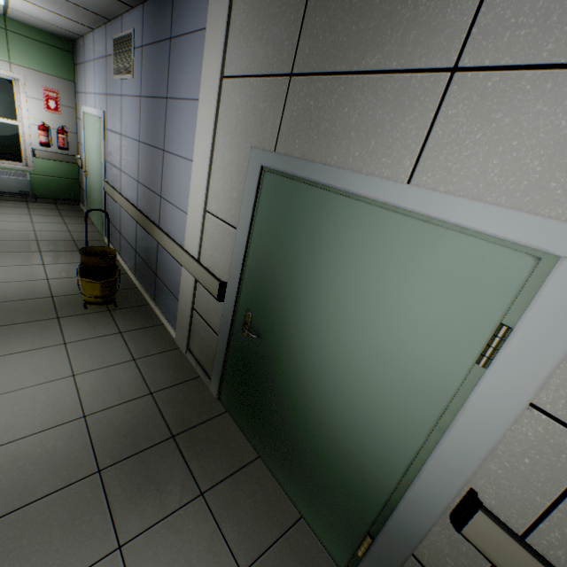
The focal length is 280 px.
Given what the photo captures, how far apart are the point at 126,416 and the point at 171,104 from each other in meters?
2.88

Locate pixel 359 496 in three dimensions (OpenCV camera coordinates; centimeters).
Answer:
(42, 117, 156)

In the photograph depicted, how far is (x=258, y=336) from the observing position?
2.05 meters

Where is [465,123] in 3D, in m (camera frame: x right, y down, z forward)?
(0.67, -0.59, 1.04)

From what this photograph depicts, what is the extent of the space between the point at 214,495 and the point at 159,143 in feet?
10.9

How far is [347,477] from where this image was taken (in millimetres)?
1609

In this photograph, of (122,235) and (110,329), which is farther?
(122,235)

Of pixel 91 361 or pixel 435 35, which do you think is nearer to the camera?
pixel 435 35

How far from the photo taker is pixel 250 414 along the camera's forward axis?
2.29m

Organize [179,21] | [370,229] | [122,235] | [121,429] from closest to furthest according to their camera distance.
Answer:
[370,229]
[121,429]
[179,21]
[122,235]

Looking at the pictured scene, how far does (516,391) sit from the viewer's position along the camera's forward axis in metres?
0.99

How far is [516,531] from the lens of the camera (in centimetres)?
105

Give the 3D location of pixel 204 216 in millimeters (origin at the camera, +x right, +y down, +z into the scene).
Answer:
(-702, -593, 2512)

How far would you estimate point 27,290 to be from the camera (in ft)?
11.5

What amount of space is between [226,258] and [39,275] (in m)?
3.20

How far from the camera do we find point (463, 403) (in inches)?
44.9

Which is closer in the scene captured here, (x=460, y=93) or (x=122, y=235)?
(x=460, y=93)

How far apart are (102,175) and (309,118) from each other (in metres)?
4.97

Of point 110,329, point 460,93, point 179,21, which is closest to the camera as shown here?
point 460,93

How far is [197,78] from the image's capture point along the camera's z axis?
7.81ft

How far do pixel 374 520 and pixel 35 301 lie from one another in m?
3.99

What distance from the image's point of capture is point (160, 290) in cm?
353

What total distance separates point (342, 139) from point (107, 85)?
4.72m
